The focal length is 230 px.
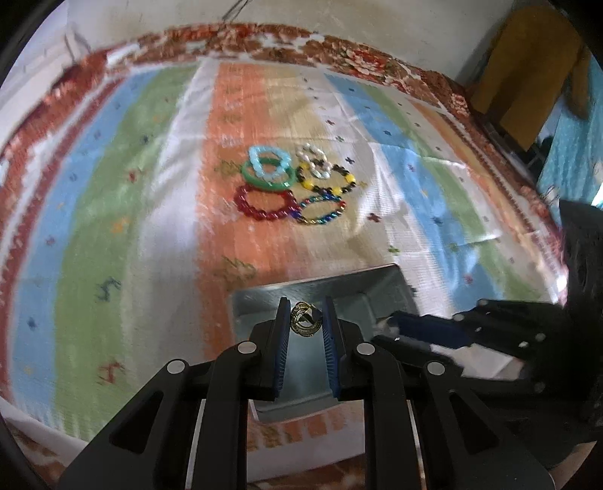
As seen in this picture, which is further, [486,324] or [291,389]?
[291,389]

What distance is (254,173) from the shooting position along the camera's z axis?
29.4cm

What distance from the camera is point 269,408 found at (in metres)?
0.163

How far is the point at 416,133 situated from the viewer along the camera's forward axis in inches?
20.19

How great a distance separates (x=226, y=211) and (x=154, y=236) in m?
0.088

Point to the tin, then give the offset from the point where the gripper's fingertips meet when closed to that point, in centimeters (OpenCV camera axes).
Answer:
[339, 294], offset (3.2, 0.8, 8.4)

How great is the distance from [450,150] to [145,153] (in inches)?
28.69

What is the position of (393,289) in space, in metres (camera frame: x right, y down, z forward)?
(0.077, 0.036, 0.192)

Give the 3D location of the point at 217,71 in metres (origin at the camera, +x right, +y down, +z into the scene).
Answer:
(-0.228, -0.460, 0.437)

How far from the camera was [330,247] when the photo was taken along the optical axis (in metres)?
0.266

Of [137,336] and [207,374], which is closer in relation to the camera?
[207,374]

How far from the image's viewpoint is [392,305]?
19.5 cm

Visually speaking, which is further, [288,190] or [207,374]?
[288,190]

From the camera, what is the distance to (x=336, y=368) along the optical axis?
71 millimetres

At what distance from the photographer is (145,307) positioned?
17.3 centimetres

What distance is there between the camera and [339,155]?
14.03 inches

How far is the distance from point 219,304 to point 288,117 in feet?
1.157

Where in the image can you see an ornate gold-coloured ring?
[304, 323]

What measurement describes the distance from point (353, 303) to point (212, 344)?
143mm
